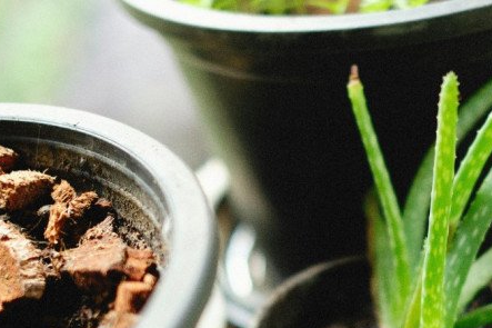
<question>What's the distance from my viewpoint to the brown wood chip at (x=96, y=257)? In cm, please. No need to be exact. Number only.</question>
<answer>37</answer>
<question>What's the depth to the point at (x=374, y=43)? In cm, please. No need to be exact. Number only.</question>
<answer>44</answer>
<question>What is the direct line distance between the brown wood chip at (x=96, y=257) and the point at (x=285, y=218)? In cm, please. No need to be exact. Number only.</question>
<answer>17</answer>
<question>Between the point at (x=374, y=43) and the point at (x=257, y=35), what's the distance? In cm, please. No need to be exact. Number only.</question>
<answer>4</answer>
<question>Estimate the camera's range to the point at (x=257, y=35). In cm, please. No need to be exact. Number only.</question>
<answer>44</answer>
